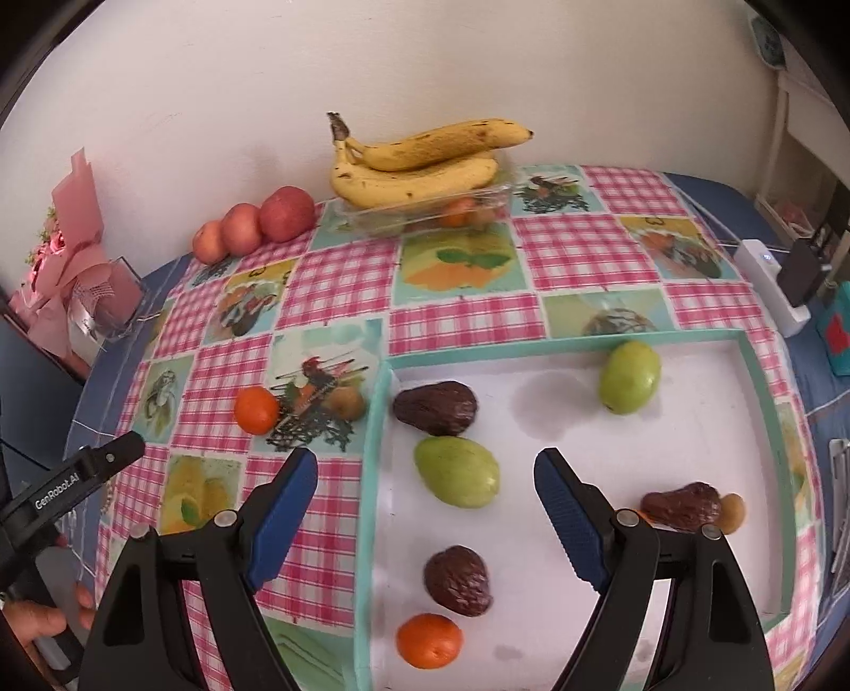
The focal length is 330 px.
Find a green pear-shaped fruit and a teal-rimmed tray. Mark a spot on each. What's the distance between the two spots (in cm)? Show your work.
Green pear-shaped fruit: pixel (457, 471), depth: about 16.7 cm
Teal-rimmed tray: pixel (372, 479), depth: about 18.9 cm
Difference in the image plane: about 5.1 cm
Depth difference = 18.9 - 16.7 = 2.2 cm
Total distance = sqrt(difference in the image plane^2 + depth difference^2) = sqrt(5.1^2 + 2.2^2) = 5.6 cm
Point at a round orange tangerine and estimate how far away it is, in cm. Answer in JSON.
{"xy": [256, 410], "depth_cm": 23.1}
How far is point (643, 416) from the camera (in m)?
0.186
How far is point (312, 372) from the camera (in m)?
0.270
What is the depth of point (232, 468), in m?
0.239
